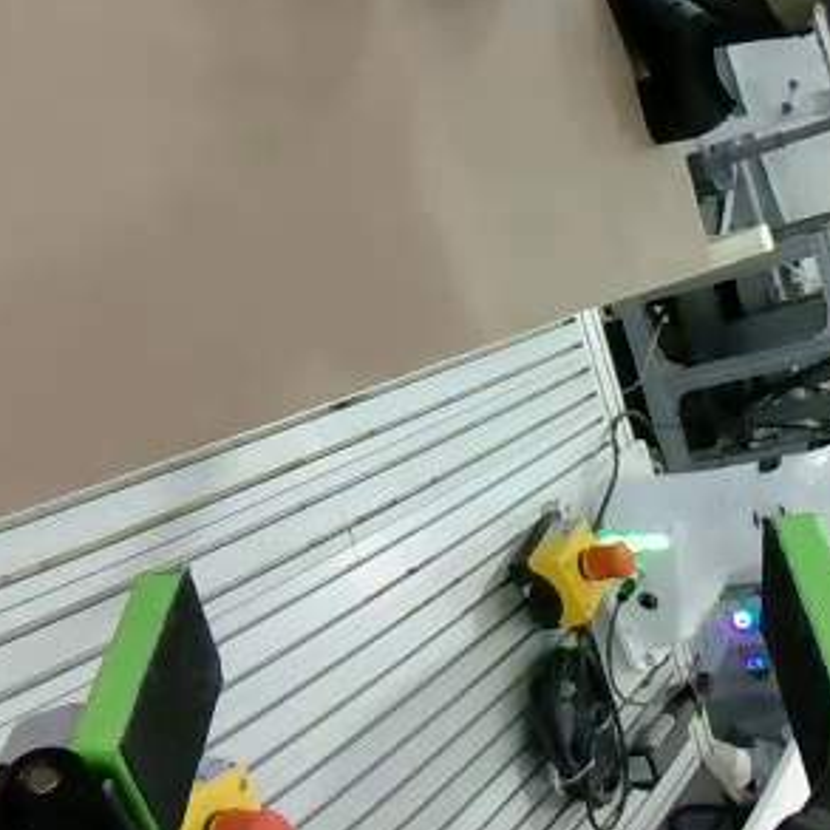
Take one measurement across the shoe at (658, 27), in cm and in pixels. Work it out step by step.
True size ≈ 9.6 cm
Edge pixels: (625, 38), (706, 12)
Apparent size = √((706 − 625)² + (38 − 12)²) = 85 px
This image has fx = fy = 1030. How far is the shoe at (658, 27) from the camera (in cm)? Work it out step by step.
Distance from the camera = focal length × true size / apparent size = 1030 × 9.6 / 85 = 116.3 cm
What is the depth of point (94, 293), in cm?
46.3
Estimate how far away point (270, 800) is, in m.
0.635
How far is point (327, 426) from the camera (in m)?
0.784
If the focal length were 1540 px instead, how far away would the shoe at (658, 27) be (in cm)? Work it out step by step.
Distance from the camera = focal length × true size / apparent size = 1540 × 9.6 / 85 = 173.9 cm
